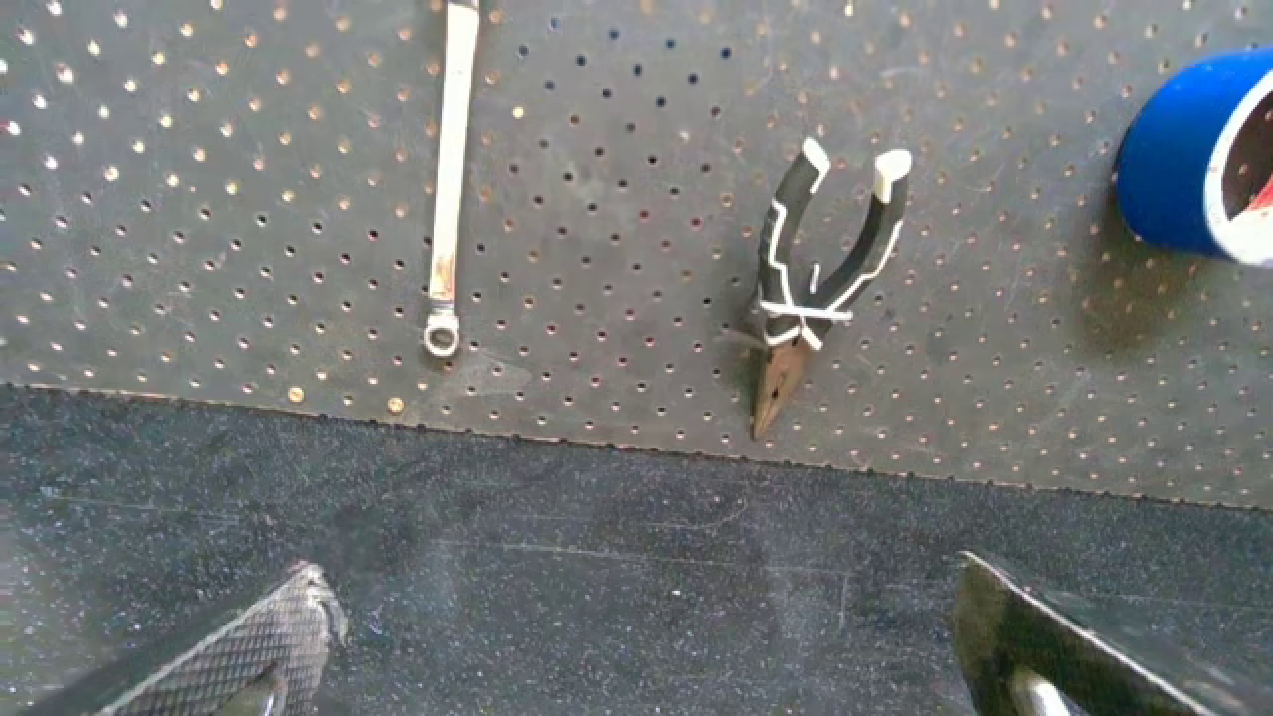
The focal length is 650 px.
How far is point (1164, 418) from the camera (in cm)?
38.4
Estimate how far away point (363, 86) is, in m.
0.299
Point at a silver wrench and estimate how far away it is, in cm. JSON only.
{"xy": [452, 179], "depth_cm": 31.4}
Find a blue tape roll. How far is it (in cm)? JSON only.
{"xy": [1200, 154], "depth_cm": 28.2}
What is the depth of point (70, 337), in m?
0.340
